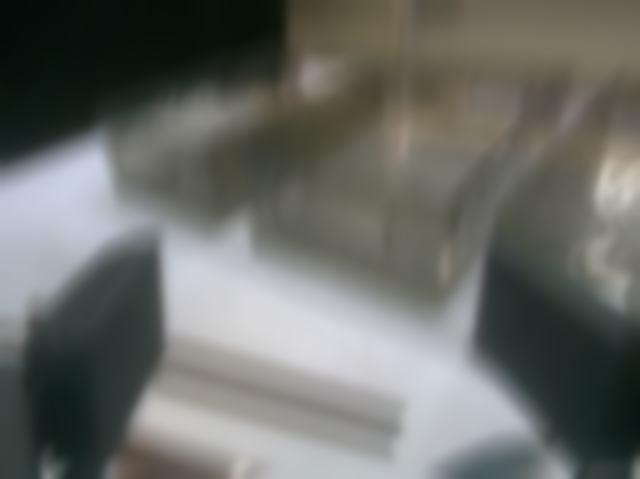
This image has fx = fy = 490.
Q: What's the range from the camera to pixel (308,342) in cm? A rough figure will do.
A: About 28 centimetres from the camera.
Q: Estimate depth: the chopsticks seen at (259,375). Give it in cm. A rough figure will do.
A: Maybe 26 centimetres.
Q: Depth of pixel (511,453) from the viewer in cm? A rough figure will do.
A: Maybe 21 centimetres.
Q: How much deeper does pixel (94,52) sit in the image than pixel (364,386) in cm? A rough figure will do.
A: Around 64 centimetres, I think.
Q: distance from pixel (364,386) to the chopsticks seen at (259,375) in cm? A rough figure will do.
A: Close to 6 centimetres.
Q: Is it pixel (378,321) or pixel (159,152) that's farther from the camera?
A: Pixel (159,152) is the more distant one.
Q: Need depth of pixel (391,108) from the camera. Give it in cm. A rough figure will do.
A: Pixel (391,108) sits about 50 centimetres away.
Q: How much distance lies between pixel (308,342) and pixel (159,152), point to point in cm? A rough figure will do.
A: My estimate is 20 centimetres.
